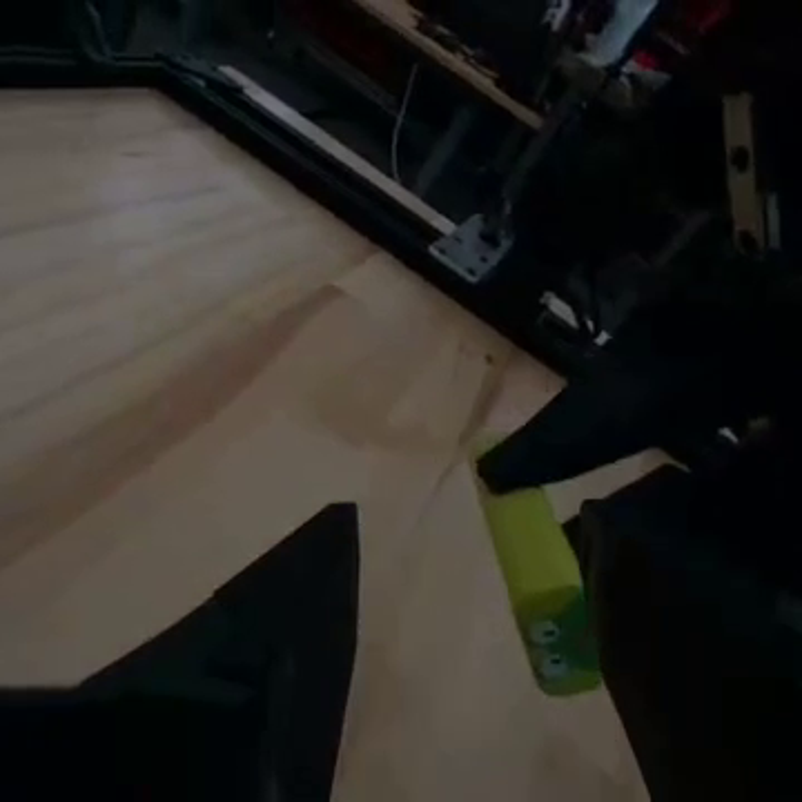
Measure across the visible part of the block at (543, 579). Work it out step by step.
Physical size: about 4.3 cm
Opposite edges: (517, 492), (577, 693)
Size in the image = sqrt((577 - 517)^2 + (693 - 492)^2) = 210 px
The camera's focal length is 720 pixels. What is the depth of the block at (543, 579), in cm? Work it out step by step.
Depth = focal length * physical size / size in the image = 720 * 4.3 / 210 = 14.7 cm
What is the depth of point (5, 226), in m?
0.37
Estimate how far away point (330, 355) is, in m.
0.45
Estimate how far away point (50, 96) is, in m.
0.51
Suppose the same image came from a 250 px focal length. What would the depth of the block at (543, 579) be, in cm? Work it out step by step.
Depth = focal length * physical size / size in the image = 250 * 4.3 / 210 = 5.1 cm
